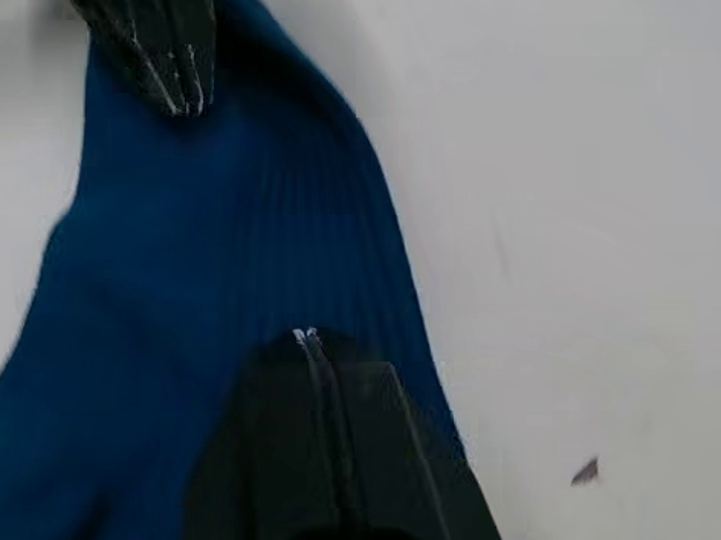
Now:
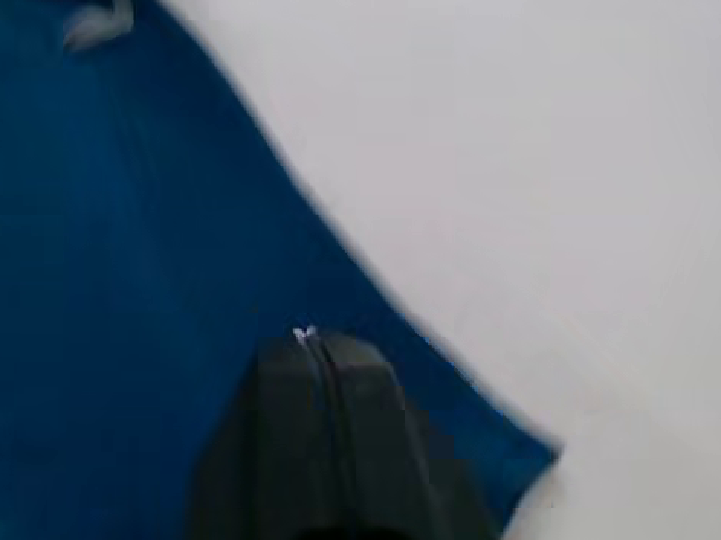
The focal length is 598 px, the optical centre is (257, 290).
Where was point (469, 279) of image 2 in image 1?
[673, 378]
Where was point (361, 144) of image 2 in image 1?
[549, 207]
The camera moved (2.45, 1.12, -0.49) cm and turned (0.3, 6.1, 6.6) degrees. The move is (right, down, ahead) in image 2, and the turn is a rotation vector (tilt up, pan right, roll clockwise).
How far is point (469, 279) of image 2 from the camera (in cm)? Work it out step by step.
In image 1: (673, 378)
Lens distortion: too large to triangulate
Depth by eye ≈ 12.8 cm
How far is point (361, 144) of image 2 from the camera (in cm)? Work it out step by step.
In image 1: (549, 207)
Lens distortion: small
Without the rotation = (549, 207) rotated by (-0.3, -6.1, -6.6) degrees = (463, 186)
Disparity in x = 463 − 361 = 102 px
Pixels from centre = 463 − 257 = 206 px
Depth = (focal length × move right − pixels from centre × move ahead) / disparity = (598 × 2.45 − 206 × (-0.49)) / 102 = (1465.1 − (-100.94)) / 102 = 1566.04 / 102 = 15.4 cm
